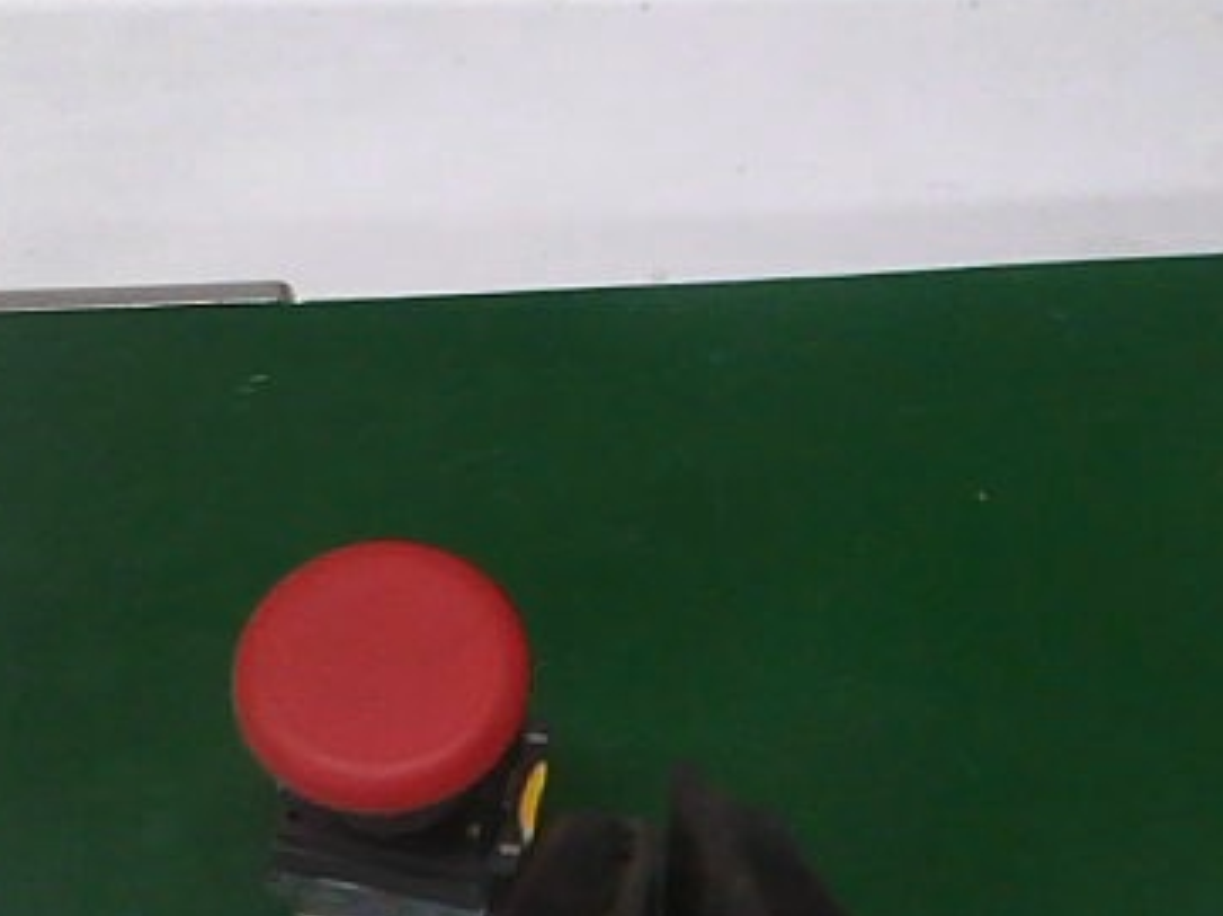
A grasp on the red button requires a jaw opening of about 40 millimeters.
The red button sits 228 millimeters from the camera.
